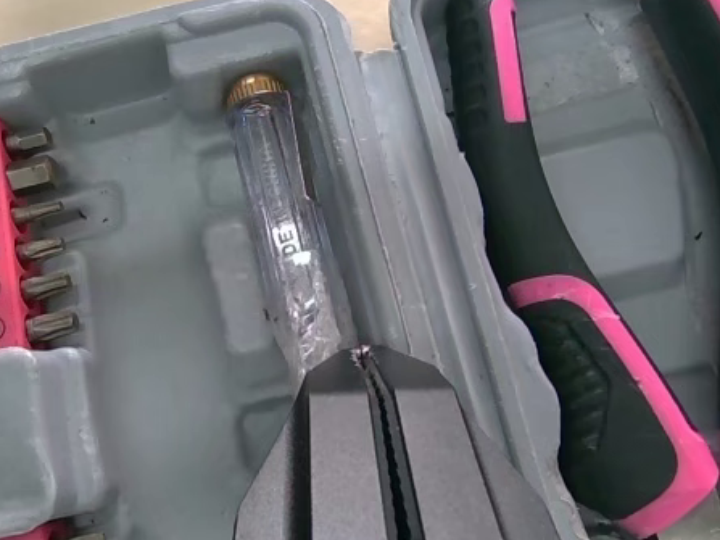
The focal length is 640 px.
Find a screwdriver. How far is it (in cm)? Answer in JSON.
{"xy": [637, 461], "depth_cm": 9.8}
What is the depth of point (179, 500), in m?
0.114
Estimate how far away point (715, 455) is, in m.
0.104
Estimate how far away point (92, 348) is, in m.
0.118
